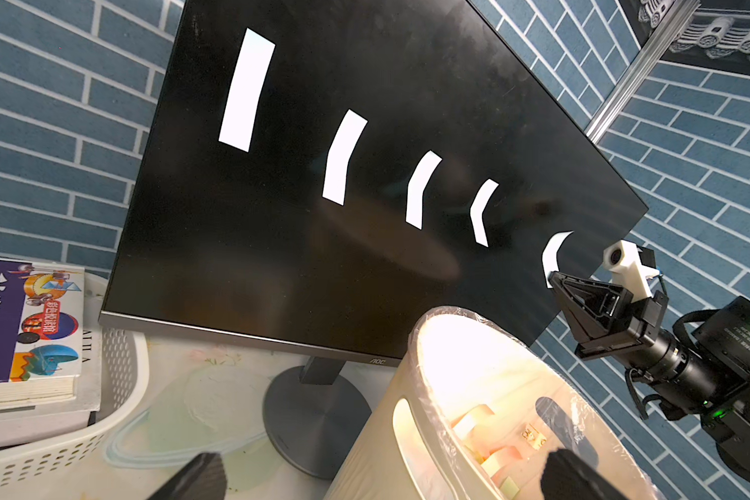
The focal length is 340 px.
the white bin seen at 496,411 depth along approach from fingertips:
25.3 cm
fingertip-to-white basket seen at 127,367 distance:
44.0 cm
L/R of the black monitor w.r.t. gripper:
Left
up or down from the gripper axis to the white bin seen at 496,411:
Down
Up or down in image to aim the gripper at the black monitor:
Up
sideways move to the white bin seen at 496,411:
Right 14.9 cm
